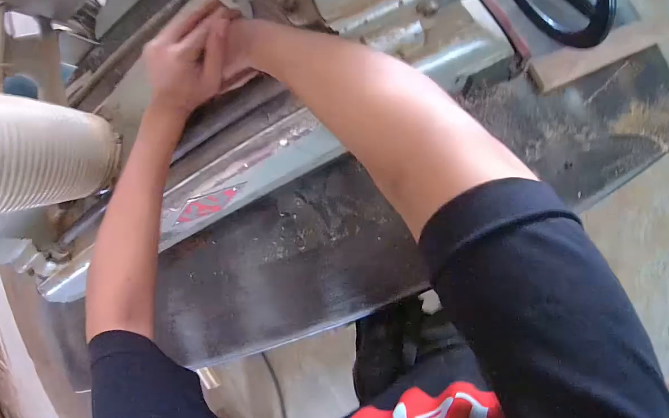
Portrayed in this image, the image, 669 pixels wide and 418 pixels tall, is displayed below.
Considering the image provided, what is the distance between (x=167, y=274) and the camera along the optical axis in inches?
24.53

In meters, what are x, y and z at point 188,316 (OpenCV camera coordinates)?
(-0.279, 0.211, 0.610)

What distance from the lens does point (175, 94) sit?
31.8 centimetres

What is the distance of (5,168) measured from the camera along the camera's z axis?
25.9cm

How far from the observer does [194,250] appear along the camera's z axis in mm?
605

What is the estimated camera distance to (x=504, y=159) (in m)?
0.159

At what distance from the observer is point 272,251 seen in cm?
57.1

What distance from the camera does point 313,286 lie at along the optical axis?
1.833 ft

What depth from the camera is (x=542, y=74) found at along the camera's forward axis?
0.441m

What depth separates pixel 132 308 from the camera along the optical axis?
10.11 inches

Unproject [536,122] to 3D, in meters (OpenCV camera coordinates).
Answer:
(0.324, -0.137, 0.471)
